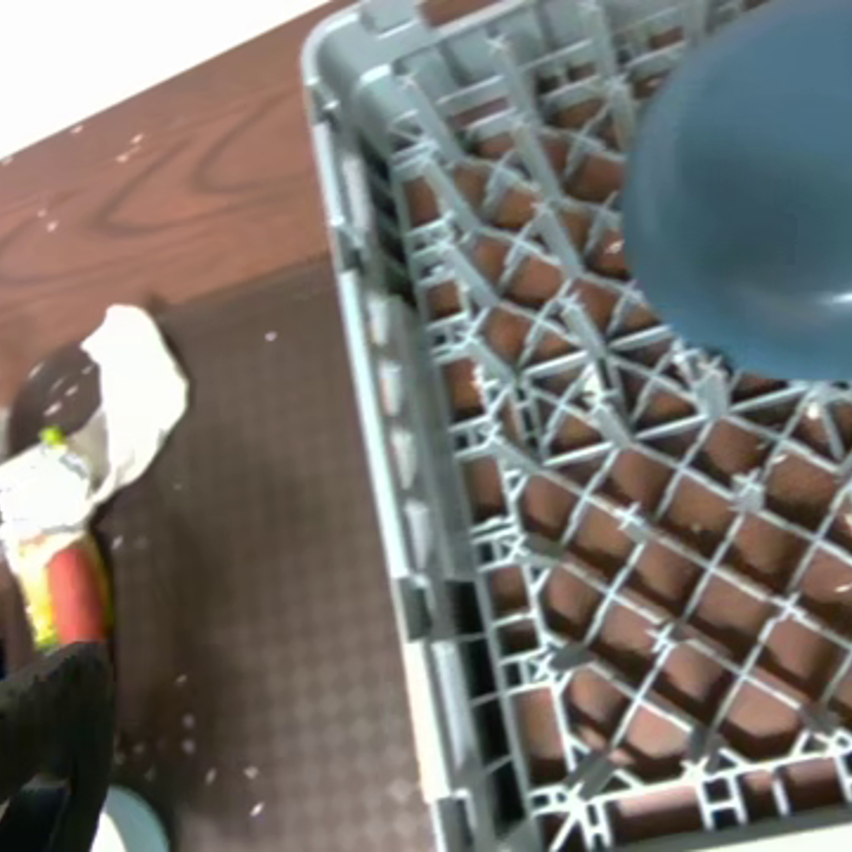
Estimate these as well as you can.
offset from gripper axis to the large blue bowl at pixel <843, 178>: Right: 13.4 cm; up: 3.0 cm.
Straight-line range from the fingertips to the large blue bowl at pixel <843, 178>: 30.0 cm.
